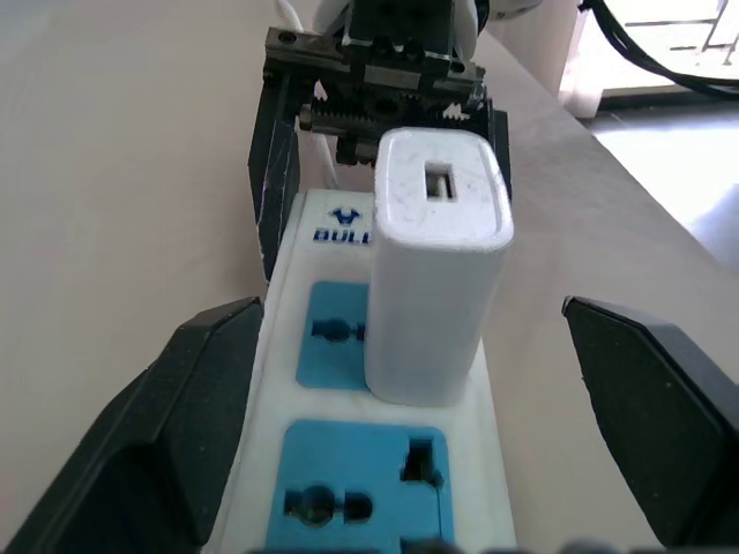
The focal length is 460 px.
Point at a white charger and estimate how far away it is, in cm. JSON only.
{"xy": [442, 233], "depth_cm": 8.0}
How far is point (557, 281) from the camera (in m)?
0.18
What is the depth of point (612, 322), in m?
0.09
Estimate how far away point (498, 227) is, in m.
0.08
